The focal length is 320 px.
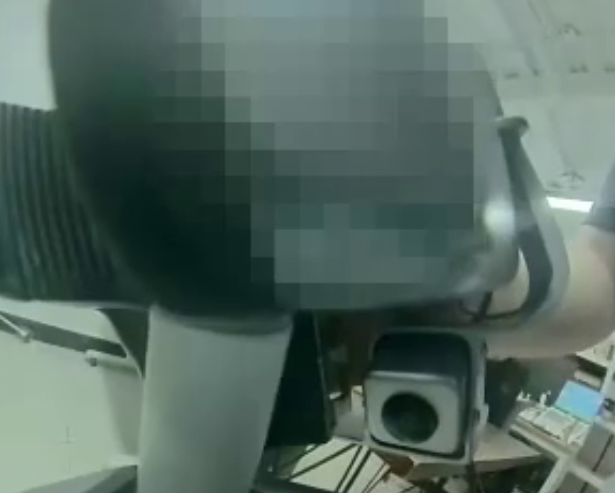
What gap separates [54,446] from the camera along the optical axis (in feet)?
2.527

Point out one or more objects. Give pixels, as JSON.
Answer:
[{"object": "flat white handle", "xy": [200, 470]}]

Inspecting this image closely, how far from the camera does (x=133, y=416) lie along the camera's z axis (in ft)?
4.140

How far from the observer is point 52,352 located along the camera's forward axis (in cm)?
136.8

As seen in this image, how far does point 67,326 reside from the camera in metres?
1.506
